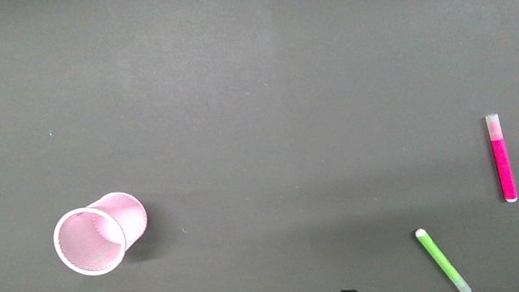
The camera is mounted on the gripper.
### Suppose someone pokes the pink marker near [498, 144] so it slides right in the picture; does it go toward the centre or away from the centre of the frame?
away from the centre

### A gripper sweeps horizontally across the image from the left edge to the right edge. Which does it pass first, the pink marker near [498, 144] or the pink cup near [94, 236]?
the pink cup

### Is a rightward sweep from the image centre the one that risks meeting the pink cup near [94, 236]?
no

